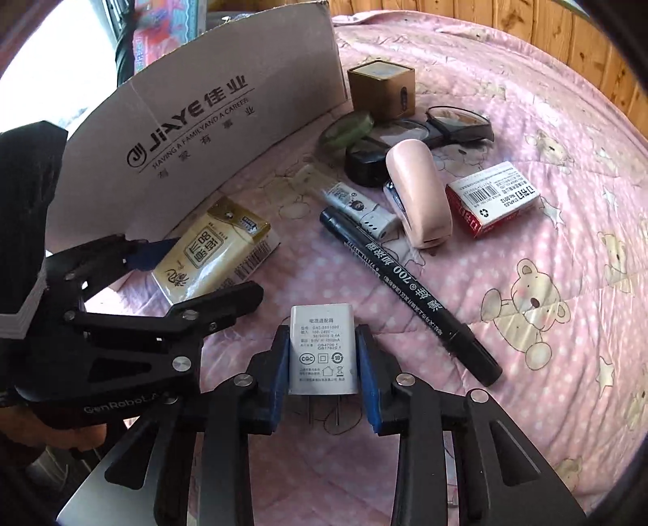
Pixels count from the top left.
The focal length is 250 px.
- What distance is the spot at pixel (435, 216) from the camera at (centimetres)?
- ~13.4 centimetres
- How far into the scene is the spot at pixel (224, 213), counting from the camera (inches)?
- ~6.1 inches
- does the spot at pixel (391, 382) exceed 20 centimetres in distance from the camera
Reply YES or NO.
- NO
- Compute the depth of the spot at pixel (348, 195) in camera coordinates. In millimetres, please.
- ~170 millimetres
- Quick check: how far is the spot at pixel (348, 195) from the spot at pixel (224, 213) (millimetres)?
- ~86 millimetres
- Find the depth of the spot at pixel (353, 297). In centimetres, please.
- ~14.9 centimetres
